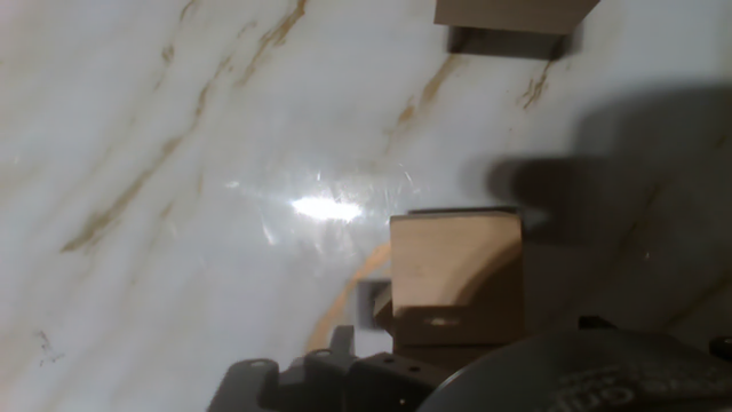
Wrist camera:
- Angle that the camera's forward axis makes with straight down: 4 degrees
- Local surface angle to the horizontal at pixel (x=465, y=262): 1 degree
